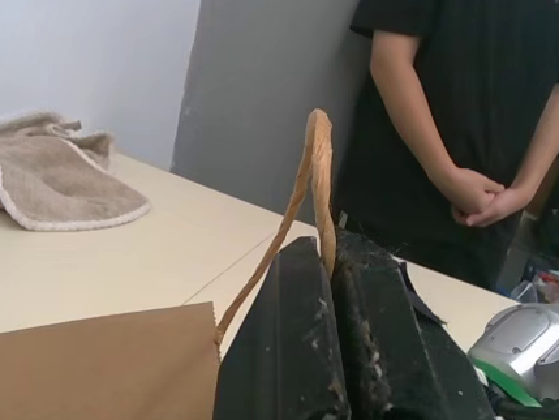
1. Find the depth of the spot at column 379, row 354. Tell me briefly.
The camera is 2.4 inches from the spot at column 379, row 354.
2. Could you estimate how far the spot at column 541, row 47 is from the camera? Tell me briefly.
The spot at column 541, row 47 sits about 35.1 inches away.
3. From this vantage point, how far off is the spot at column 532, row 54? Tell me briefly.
Its depth is about 35.2 inches.
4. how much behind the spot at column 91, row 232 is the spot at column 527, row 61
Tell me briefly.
12.9 inches.
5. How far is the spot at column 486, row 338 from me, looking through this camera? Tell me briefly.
12.7 inches.
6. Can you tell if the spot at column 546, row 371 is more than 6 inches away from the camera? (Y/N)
Y
